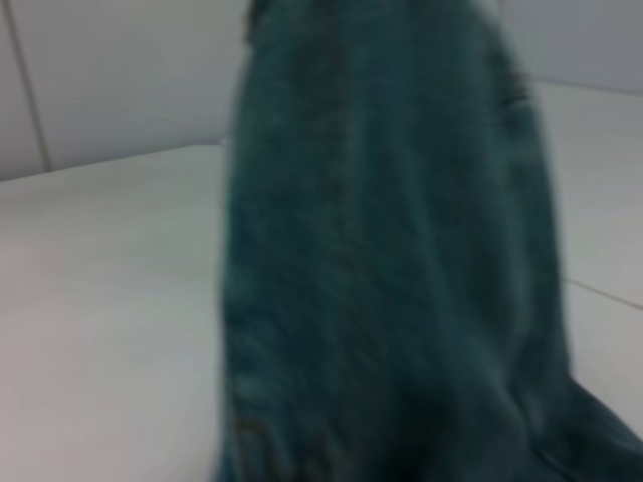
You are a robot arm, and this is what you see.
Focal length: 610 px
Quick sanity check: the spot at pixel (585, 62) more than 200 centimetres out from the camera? Nope
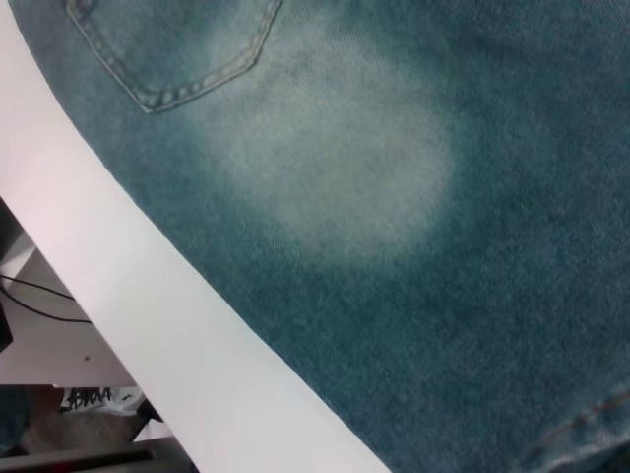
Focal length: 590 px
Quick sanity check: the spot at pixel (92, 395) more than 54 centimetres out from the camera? Yep
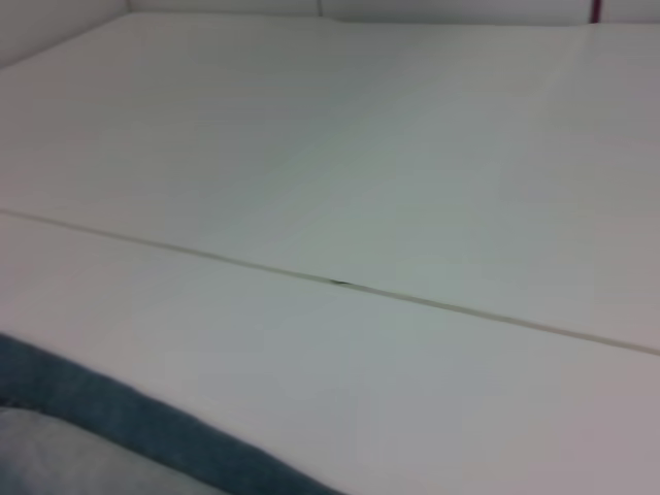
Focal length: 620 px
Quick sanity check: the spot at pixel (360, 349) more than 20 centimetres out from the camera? Yep
